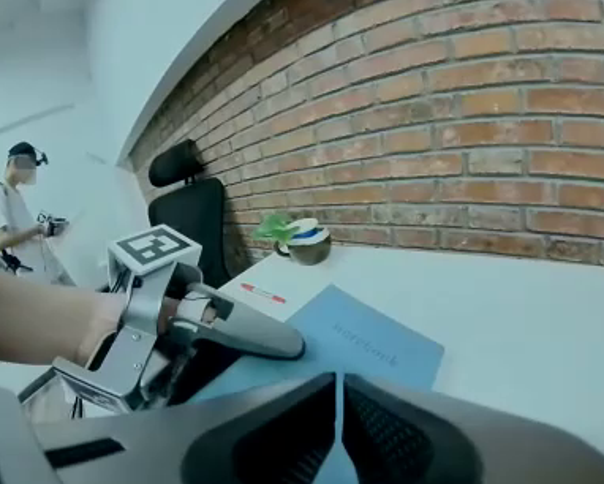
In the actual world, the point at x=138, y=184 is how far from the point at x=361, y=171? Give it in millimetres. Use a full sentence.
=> In the real scene, the point at x=138, y=184 and the point at x=361, y=171 are separated by 2329 mm, point to point.
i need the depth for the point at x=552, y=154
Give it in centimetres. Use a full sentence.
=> In camera coordinates, the point at x=552, y=154 has a depth of 28.6 cm.
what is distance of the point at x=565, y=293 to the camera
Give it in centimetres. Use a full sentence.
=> Along the camera's viewing axis, the point at x=565, y=293 is 21.2 cm out.
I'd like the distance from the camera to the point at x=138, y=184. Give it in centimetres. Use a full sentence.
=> The distance between the lens and the point at x=138, y=184 is 212.0 cm.
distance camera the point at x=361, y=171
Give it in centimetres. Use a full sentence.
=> The distance between the lens and the point at x=361, y=171 is 59.1 cm.
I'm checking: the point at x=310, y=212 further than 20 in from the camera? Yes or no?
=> Yes.
